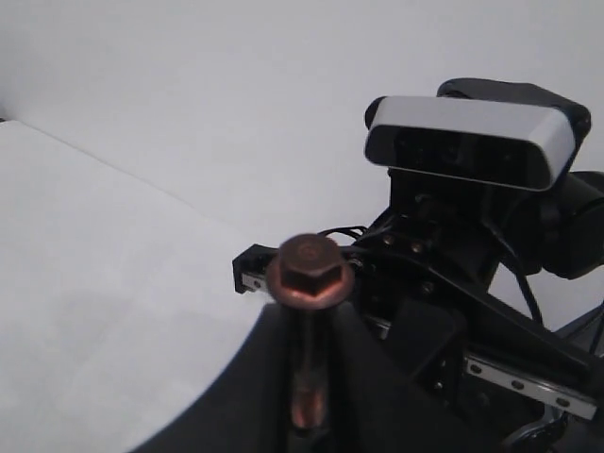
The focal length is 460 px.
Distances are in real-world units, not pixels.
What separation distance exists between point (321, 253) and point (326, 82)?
545 mm

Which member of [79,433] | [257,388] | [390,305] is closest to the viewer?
[257,388]

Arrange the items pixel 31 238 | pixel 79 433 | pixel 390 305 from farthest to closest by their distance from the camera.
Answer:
pixel 31 238 → pixel 79 433 → pixel 390 305

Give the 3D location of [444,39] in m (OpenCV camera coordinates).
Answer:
(0.175, -0.207, 0.580)

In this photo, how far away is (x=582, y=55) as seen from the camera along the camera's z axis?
0.572 meters

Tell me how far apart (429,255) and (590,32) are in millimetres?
522

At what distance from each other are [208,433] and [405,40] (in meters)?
0.589

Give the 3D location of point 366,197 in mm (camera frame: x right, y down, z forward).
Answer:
(92, -13, 673)

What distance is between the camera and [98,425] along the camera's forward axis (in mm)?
364

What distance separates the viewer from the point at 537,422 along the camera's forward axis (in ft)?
1.223

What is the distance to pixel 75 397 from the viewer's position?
14.70 inches

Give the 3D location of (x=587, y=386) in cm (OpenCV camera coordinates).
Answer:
(9.7, 6.1, 16.0)

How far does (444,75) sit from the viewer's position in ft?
1.952

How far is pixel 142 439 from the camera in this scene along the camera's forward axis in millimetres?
372

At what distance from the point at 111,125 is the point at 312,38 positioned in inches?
12.15

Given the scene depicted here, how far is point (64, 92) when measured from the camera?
653 millimetres

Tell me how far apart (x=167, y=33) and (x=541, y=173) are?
55.2 cm

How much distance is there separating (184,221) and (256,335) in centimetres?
60.2

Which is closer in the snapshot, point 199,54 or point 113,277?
point 113,277

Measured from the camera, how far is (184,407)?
0.416m

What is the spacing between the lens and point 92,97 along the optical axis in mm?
652

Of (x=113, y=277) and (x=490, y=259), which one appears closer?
(x=490, y=259)

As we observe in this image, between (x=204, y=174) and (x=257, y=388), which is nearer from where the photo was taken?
(x=257, y=388)
